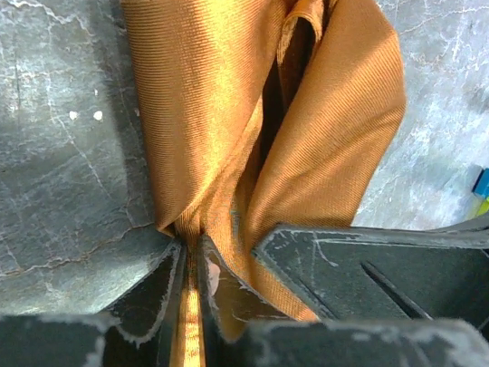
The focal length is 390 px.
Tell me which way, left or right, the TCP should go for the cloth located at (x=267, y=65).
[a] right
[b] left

a

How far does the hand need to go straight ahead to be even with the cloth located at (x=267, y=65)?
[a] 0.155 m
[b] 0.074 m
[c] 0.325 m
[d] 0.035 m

d

